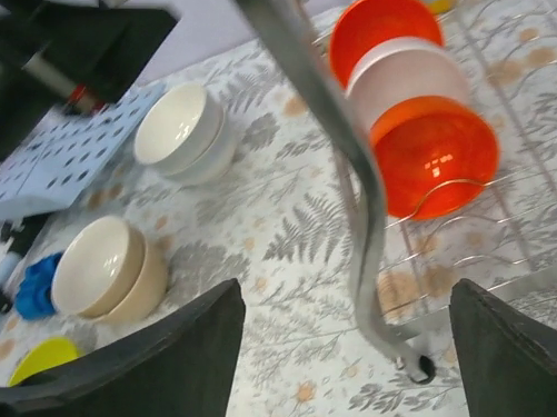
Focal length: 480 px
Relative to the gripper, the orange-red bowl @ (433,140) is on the right.
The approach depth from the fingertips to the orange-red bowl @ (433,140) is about 22.2 centimetres.
